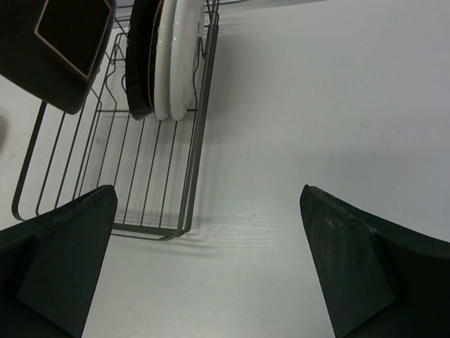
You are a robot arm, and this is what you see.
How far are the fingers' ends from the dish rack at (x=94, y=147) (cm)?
45 cm
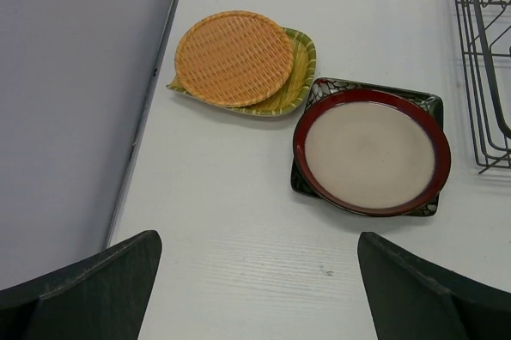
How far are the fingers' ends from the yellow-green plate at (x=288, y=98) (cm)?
38 cm
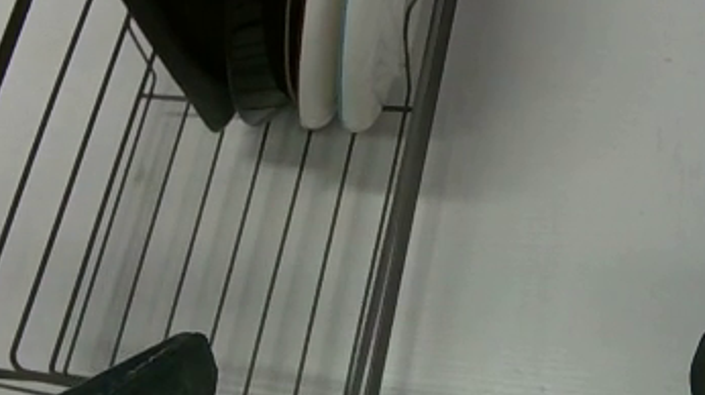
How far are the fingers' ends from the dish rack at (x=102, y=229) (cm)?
45 cm
